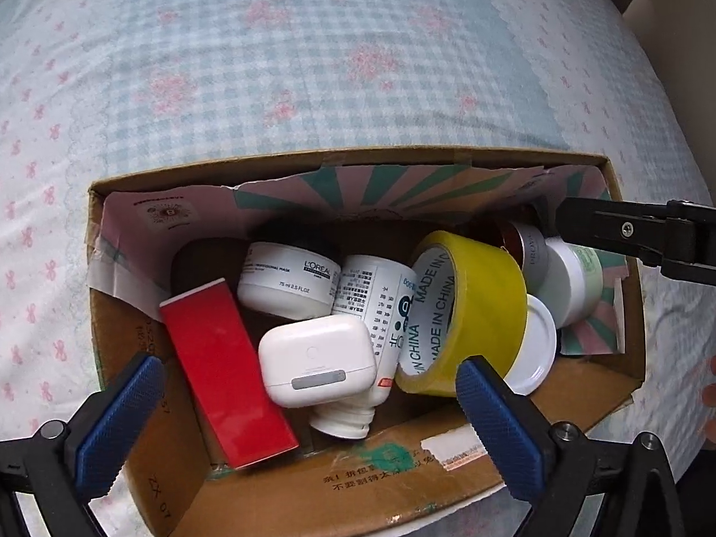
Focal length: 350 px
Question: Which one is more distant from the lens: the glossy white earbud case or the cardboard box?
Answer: the glossy white earbud case

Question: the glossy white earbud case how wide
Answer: 5.9 centimeters

